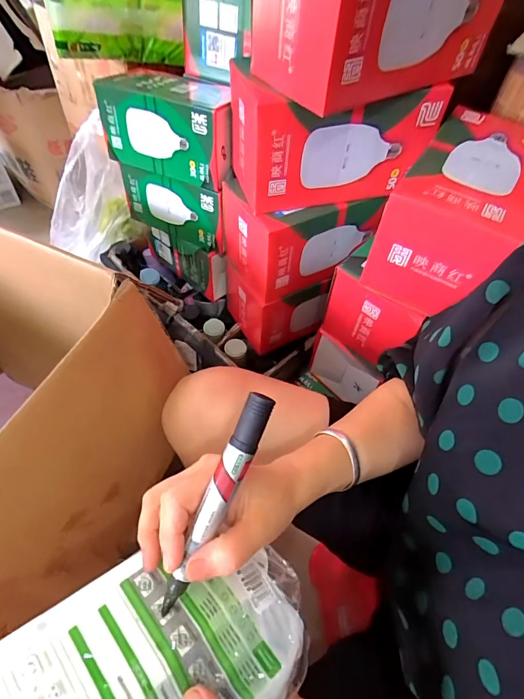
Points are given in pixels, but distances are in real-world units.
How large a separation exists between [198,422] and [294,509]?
152 millimetres

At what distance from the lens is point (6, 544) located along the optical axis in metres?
0.320

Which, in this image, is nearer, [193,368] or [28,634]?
[28,634]

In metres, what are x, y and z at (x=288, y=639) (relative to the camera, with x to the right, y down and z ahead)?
(0.018, 0.196, 0.259)

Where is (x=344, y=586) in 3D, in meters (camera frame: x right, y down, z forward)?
(0.138, 0.397, 0.640)

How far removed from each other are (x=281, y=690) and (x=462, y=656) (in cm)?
11.8

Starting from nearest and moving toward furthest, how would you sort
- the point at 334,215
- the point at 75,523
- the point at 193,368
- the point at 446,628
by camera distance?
the point at 446,628 → the point at 75,523 → the point at 334,215 → the point at 193,368

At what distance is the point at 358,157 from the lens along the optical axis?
45.8cm

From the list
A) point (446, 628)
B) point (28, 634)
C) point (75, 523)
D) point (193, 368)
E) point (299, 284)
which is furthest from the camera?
point (193, 368)

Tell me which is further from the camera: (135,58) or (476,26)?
(135,58)

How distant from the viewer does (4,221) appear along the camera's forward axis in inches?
50.42

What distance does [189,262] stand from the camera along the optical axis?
2.242 ft

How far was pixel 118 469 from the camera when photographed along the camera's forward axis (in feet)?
1.415

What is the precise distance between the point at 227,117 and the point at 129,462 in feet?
1.493

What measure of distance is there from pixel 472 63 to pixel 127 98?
1.405 ft

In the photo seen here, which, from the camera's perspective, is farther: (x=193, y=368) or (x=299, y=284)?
(x=193, y=368)

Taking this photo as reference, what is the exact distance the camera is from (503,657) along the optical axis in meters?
0.222

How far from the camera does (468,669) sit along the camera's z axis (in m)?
0.238

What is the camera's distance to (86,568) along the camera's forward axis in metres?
0.396

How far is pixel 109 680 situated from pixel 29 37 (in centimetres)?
119.0

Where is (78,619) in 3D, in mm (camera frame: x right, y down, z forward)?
(-112, 165, 234)

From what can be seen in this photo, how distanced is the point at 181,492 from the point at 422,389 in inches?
8.45

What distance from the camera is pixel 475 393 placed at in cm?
27.8
